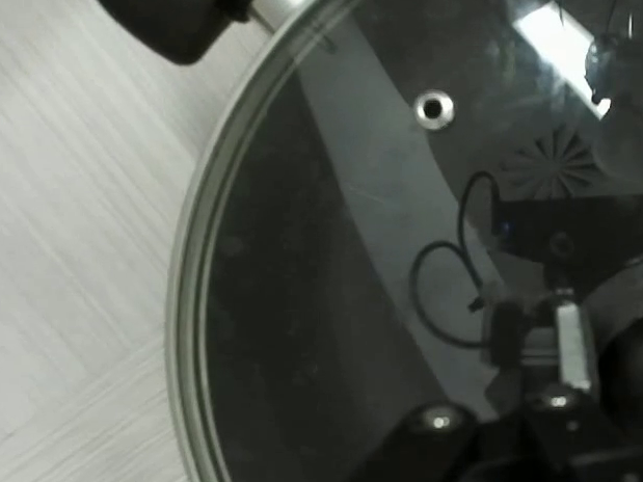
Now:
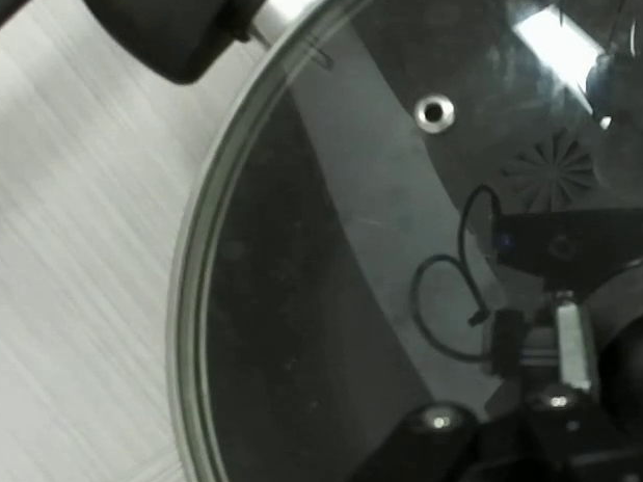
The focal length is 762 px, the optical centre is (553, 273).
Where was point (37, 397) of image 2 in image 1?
[52, 262]
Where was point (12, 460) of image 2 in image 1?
[30, 325]
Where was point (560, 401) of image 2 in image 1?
on the gripper
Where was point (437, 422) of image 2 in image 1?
on the gripper
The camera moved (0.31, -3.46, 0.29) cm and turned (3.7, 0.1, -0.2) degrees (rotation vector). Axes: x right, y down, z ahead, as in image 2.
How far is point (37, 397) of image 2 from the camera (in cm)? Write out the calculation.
Match in image 1: (52, 262)
Lens distortion: small
With the camera's turn undone = (52, 262) rotated by (-3.7, -0.1, 0.2) degrees = (50, 309)
Parallax in y = 309 - 397 = -88 px
Pixels from centre = 309 - 273 = 36 px
Depth = (focal length × move down - pixels from centre × move ahead) / parallax = (762 × (-3.46) - 36 × 0.29) / (-88) = (-2636.52 - 10.44) / (-88) = -2646.96 / (-88) = 30.1 cm
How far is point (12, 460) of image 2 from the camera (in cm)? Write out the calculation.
Match in image 1: (30, 325)
Lens distortion: small
With the camera's turn undone = (30, 325) rotated by (-3.7, -0.1, 0.2) degrees = (24, 373)
Parallax in y = 373 - 460 = -87 px
Pixels from centre = 373 - 273 = 100 px
Depth = (focal length × move down - pixels from centre × move ahead) / parallax = (762 × (-3.46) - 100 × 0.29) / (-87) = (-2636.52 - 29) / (-87) = -2665.52 / (-87) = 30.6 cm
